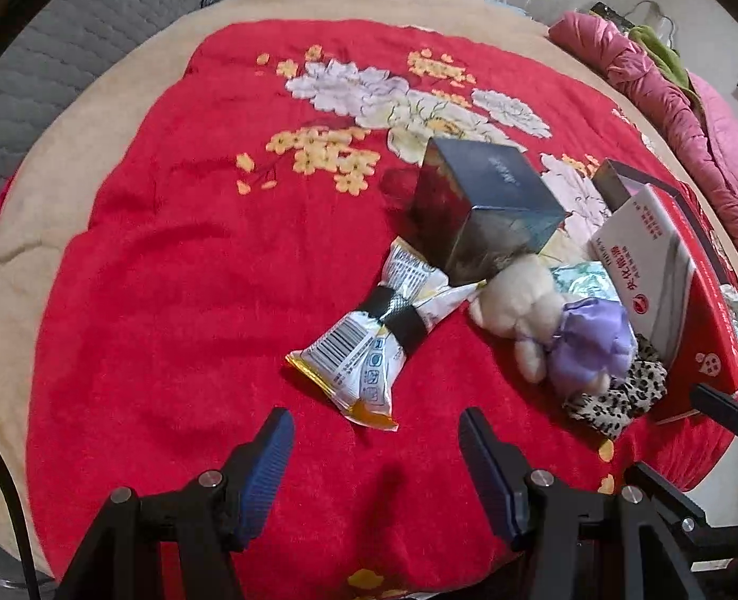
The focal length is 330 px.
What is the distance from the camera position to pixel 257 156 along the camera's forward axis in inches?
9.37

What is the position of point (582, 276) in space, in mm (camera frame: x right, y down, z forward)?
(151, -20, 197)

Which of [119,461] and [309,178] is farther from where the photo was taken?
[309,178]

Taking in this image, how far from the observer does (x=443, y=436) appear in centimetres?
16.0

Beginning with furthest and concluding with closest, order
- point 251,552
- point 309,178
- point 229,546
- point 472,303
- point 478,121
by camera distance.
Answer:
point 478,121 > point 309,178 > point 472,303 > point 251,552 > point 229,546

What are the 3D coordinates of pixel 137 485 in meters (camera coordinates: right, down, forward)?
(-0.125, 0.094, 0.119)

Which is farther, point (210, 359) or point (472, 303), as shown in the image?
point (472, 303)

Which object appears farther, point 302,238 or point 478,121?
point 478,121

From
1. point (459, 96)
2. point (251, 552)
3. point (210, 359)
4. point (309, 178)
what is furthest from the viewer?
point (459, 96)

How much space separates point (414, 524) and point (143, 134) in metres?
0.371

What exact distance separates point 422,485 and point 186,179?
26.6 cm

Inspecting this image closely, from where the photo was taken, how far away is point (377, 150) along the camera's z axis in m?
0.260

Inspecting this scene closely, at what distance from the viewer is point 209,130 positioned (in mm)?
246

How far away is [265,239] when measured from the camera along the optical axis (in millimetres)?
200

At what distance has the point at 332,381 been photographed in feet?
0.507

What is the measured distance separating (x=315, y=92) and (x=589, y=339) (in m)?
0.359

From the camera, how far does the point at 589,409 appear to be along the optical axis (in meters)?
0.153

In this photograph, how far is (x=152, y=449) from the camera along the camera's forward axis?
131 millimetres

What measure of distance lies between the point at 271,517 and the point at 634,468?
18.3 centimetres

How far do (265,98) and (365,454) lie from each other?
34.6 centimetres

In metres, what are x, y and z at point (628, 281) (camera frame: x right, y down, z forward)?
(0.211, -0.021, 0.205)

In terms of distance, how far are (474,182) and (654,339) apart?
0.606 ft

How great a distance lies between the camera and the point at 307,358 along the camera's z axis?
15.6cm
